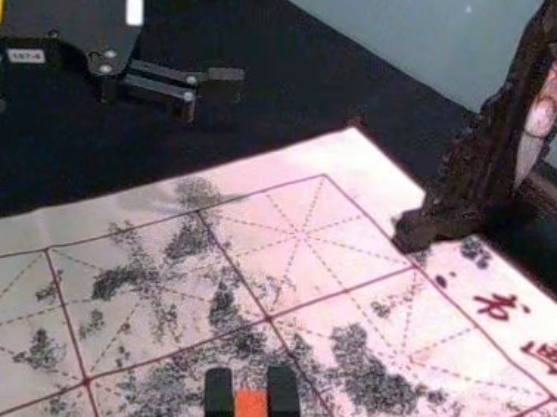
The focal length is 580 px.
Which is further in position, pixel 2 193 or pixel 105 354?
pixel 2 193

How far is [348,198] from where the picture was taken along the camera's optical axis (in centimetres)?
39.6

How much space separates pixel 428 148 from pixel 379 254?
12.9 centimetres

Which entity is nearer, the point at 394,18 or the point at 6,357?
the point at 6,357

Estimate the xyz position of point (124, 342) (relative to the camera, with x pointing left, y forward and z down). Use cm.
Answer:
(7.9, 29.2, 6.9)

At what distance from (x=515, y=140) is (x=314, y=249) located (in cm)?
12.5

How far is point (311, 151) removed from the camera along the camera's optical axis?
1.437 feet

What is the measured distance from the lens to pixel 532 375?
295mm

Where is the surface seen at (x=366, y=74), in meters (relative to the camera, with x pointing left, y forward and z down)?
(-0.079, 0.539, -0.123)

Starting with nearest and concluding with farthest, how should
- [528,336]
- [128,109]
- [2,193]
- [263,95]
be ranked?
[528,336], [2,193], [128,109], [263,95]

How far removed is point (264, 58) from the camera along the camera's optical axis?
0.557 metres

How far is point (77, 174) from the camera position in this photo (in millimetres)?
397

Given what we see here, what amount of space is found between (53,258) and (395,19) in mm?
378

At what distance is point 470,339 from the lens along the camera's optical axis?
0.310 meters

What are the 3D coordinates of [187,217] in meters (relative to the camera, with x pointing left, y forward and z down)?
(0.059, 0.372, 0.006)

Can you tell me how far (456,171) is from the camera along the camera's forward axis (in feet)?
1.106

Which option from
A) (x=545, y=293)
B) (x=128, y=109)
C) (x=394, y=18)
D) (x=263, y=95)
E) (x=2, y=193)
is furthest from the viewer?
(x=394, y=18)

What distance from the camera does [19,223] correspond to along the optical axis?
35.3 cm

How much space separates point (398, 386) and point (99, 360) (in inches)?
5.75

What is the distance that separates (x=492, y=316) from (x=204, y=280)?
0.158 metres

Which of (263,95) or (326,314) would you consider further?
(263,95)

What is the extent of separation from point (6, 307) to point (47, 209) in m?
0.082

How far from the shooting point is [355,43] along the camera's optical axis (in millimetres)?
591
